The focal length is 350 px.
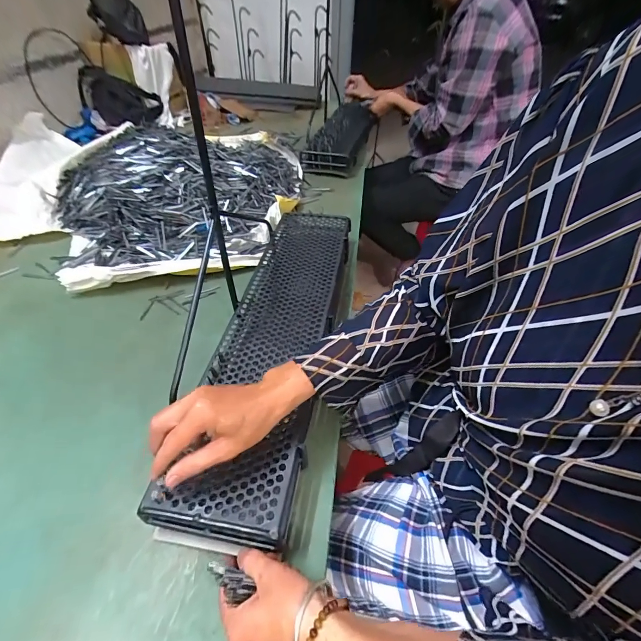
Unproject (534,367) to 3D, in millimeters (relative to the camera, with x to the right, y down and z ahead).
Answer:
(158, 34, 255)

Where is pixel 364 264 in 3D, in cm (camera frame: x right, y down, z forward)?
(21.2, -26.9, 165.0)

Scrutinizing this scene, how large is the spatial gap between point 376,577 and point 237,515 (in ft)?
0.667

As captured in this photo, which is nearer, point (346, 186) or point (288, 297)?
point (288, 297)

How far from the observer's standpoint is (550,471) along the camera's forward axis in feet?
0.765

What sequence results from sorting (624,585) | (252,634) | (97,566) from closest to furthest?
1. (624,585)
2. (252,634)
3. (97,566)

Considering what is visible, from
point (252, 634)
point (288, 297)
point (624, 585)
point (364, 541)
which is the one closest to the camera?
point (624, 585)

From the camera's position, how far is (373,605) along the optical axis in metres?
0.414

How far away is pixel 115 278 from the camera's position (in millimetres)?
655

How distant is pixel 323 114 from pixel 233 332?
4.471 feet

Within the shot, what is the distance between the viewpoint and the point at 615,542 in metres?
0.206

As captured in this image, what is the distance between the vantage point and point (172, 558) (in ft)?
1.200

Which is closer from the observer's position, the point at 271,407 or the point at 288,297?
the point at 271,407

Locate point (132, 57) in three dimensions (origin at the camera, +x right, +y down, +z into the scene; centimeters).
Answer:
(-69.9, -97.8, 128.4)

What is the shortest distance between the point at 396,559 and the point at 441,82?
1.180 metres

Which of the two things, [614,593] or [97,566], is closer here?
[614,593]

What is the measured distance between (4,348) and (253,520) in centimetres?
52.4

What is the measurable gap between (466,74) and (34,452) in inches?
48.76

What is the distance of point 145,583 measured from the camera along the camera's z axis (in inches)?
13.82

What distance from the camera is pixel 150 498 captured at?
34.7cm

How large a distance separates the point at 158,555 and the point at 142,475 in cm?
9.7

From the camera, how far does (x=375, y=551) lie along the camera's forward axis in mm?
419

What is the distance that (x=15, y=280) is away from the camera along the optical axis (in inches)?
27.09
